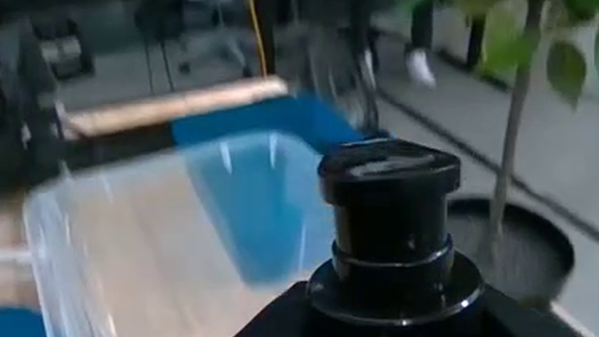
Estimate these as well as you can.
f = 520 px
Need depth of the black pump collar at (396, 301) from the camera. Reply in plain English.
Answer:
I'd estimate 8 cm.
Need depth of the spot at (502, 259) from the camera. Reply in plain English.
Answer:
I'd estimate 37 cm.
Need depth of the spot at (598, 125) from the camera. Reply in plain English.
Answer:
I'd estimate 264 cm.
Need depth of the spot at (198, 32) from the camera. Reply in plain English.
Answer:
I'd estimate 373 cm.
